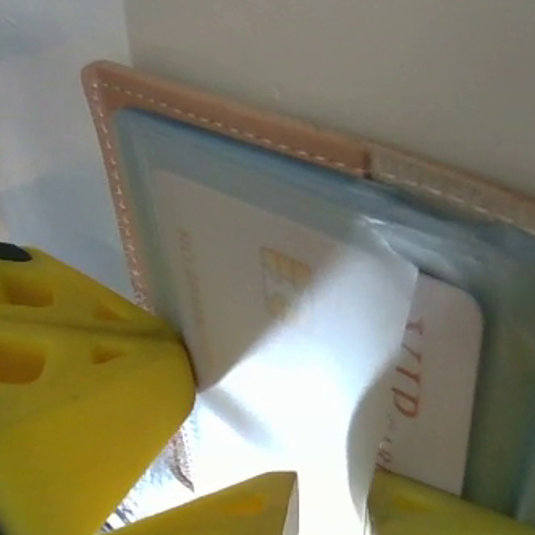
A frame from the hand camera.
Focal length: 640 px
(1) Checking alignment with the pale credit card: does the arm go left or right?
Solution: Left.
